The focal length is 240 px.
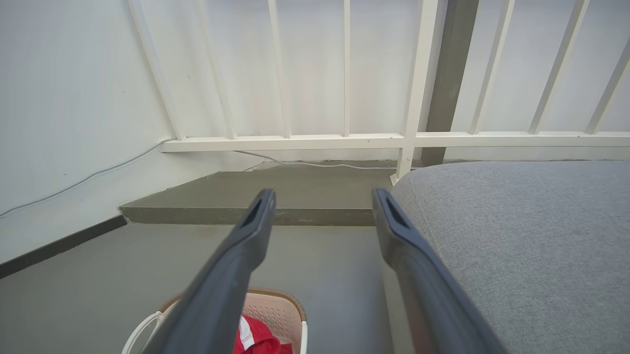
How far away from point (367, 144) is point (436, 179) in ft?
1.287

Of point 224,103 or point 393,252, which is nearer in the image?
point 393,252

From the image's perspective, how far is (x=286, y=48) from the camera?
0.897 m

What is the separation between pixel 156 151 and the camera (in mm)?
851

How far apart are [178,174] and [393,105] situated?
0.895m

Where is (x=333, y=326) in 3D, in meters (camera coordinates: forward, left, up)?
(0.531, -0.039, -0.340)

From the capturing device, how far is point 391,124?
99.9cm

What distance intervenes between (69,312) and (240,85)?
2.872ft

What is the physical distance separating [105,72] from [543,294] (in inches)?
41.28

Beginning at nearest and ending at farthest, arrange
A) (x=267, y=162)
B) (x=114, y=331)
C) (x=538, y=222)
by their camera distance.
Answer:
(x=538, y=222), (x=114, y=331), (x=267, y=162)

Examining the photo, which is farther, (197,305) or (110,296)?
(110,296)

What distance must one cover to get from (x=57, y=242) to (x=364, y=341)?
100.0 centimetres

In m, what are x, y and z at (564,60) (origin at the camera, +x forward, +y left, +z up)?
(0.637, -0.696, 0.321)

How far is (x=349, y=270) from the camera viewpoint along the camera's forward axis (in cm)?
65.3

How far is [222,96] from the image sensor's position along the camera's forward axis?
75.1cm

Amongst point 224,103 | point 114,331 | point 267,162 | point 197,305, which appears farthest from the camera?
point 267,162

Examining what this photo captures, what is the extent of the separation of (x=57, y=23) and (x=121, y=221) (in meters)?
0.634

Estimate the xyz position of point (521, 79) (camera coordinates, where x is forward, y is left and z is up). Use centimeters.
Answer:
(78.2, -68.9, 32.0)

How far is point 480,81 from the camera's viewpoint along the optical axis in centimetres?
84.7

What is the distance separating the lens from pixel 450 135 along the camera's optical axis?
2.540 ft

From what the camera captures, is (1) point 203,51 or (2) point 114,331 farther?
(1) point 203,51

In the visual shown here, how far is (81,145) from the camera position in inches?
27.81

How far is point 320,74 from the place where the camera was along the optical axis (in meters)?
0.941
